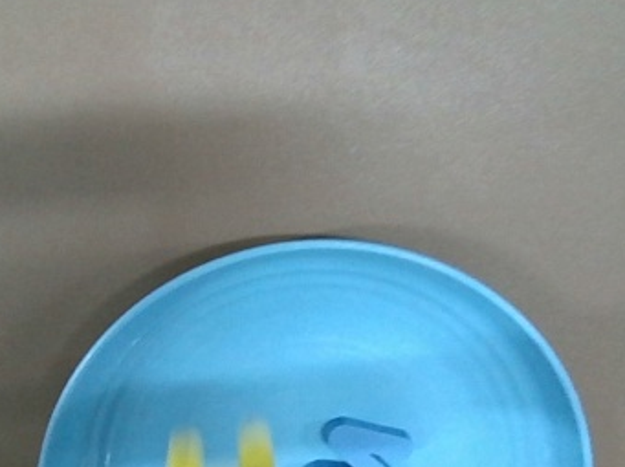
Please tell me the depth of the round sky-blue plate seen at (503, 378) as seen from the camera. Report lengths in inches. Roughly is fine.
10 in

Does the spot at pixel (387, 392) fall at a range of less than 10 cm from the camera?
No

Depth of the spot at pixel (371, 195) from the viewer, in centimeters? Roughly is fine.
25 cm

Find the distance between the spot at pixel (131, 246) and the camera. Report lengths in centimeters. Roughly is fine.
25 cm

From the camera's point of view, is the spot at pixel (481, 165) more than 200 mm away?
Yes

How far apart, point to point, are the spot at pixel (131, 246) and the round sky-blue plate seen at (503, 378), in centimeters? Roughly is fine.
14 cm

